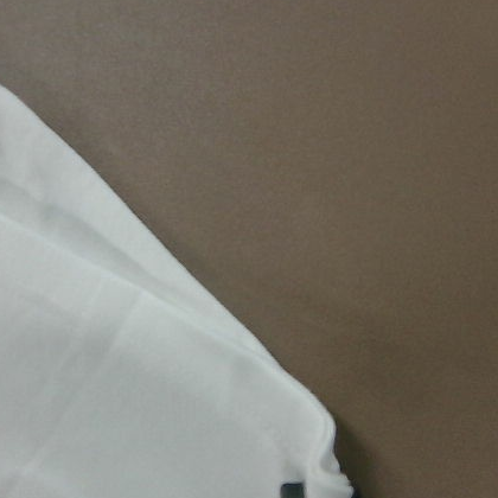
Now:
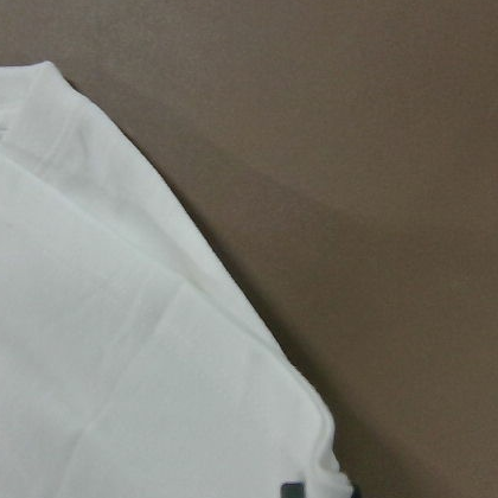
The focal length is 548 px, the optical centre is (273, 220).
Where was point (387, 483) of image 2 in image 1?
out of view
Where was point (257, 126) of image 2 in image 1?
[265, 131]
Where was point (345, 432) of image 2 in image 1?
out of view
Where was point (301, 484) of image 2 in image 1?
moved
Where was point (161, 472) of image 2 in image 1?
out of view
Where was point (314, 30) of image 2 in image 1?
[333, 17]
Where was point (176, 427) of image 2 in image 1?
out of view
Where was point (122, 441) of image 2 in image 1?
out of view
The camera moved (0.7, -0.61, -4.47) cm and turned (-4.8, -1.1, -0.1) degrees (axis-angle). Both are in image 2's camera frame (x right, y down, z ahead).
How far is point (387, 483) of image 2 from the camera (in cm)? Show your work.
Same point in image 1: out of view, so can't triangulate
Estimated depth ≈ 20.3 cm
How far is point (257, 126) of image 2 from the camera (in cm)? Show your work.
Same point in image 1: (265, 131)
Lens distortion: small
With the camera's turn undone = (265, 131) rotated by (4.8, 1.1, 0.1) degrees = (276, 83)
Parallax in y = 83 - 126 = -43 px
Pixels from centre = 83 - 220 = -137 px
Depth = (focal length · move down - pixels from centre · move ahead) / parallax = (548 · (-0.61) - (-137) · (-4.47)) / (-43) = (-334.28 - 612.39) / (-43) = -946.67 / (-43) = 22.0 cm
